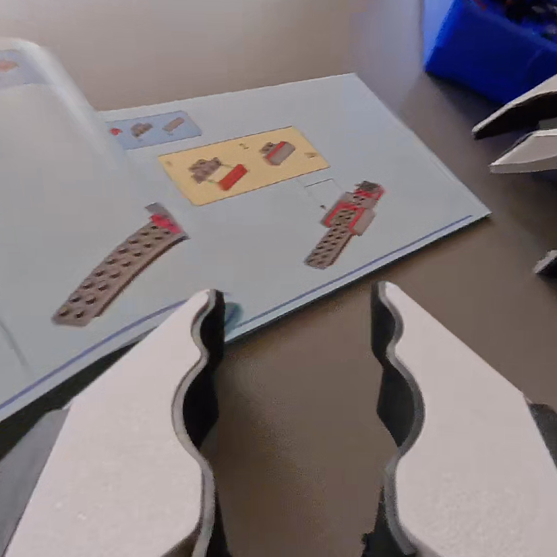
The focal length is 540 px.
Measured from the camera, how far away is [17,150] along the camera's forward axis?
184 millimetres

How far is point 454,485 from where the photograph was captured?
0.242 ft

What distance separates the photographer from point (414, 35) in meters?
0.430

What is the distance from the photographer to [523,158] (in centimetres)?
29.6

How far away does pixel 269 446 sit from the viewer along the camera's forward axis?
0.183m

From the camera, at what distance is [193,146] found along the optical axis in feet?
0.882

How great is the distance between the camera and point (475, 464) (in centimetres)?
7.7

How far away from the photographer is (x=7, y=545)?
6.8 centimetres
